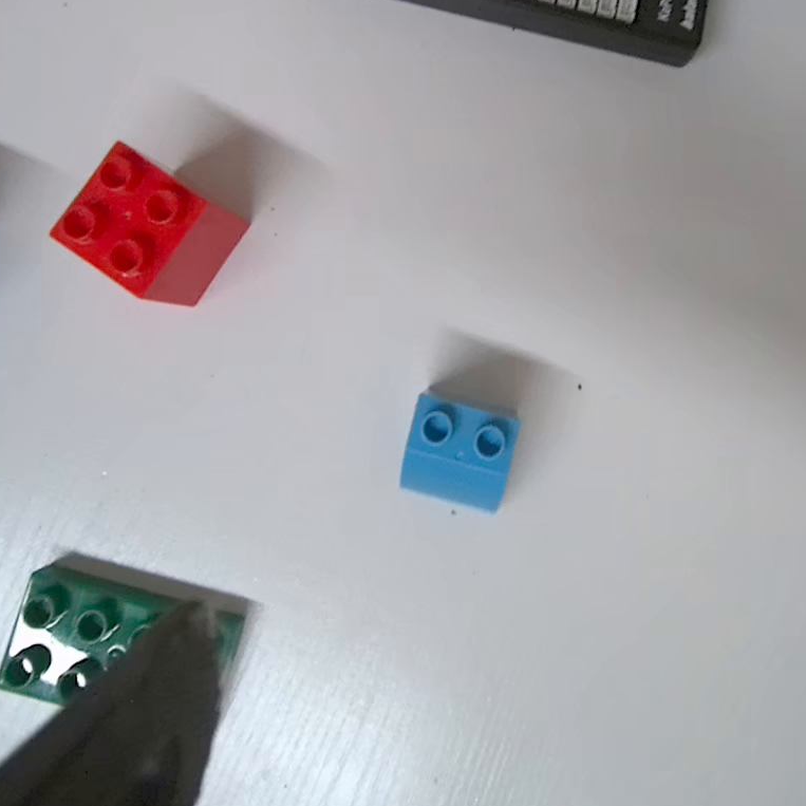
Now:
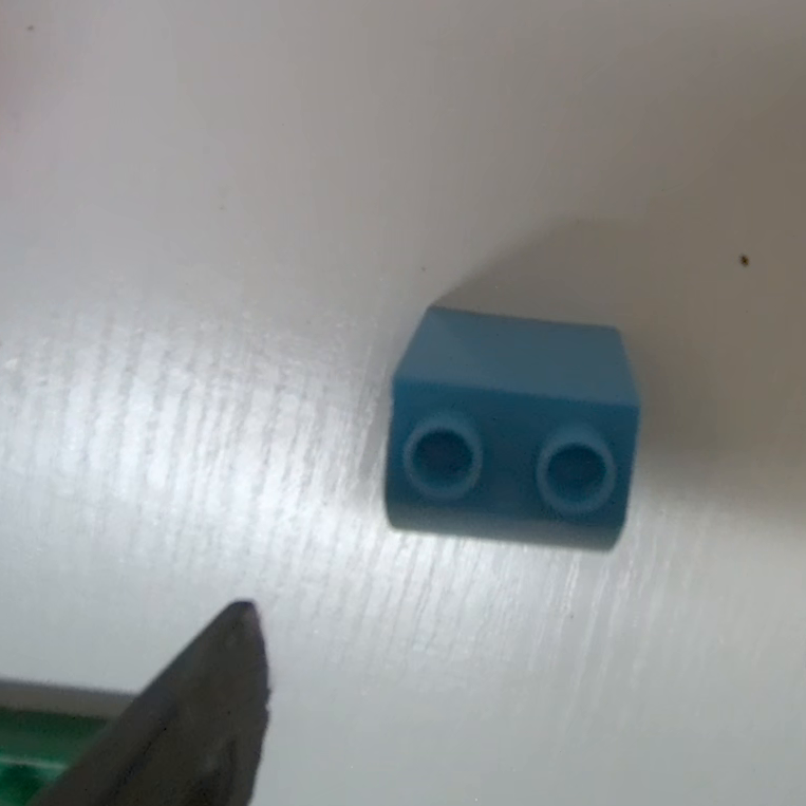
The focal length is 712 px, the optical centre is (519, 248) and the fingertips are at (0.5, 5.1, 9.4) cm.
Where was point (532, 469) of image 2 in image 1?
[471, 438]
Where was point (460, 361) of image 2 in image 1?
[444, 400]
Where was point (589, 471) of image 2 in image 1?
[494, 443]
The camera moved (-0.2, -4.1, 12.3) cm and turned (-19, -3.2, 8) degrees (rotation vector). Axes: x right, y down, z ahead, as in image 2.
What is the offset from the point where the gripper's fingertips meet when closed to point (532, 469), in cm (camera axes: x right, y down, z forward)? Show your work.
Same point in image 1: (471, 438)
Lens distortion: small
With the camera's turn undone = (471, 438) rotated by (19, 3.2, -8) degrees = (522, 200)
Shift in y = 200 - 469 = -269 px
Pixels from centre = 200 - 248 = -48 px
Depth = (focal length · move down - pixels from centre · move ahead) / shift = (712 · (-4.1) - (-48) · 12.3) / (-269) = (-2919.2 - (-590.4)) / (-269) = -2328.8 / (-269) = 8.7 cm
Right of the camera ≈ 0.2 cm
Down from the camera ≈ 2.5 cm
Offset = (right, down, depth) - fingertips = (0.2, 2.5, 8.7) - (0.5, 5.1, 9.4) = (-0.3, -2.6, -0.7) cm
If I closed now, would that point be between the fingertips? no
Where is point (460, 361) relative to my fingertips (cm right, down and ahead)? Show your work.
Same point in image 1: (444, 400)
Lens distortion: small, but non-square pixels can throw off triangulation
Depth ≈ 9.5 cm
Right of the camera = (x - centre x) · depth / focal length = (460 - 519) · 9.5 / 712 = -0.8 cm
Down from the camera = (y - centre y) · depth / focal length = (361 - 248) · 9.5 / 712 = 1.5 cm
Offset = (right, down, depth) - fingertips = (-0.8, 1.5, 9.5) - (0.5, 5.1, 9.4) = (-1.3, -3.6, 0.1) cm
If I closed now, would that point be between the fingertips? no
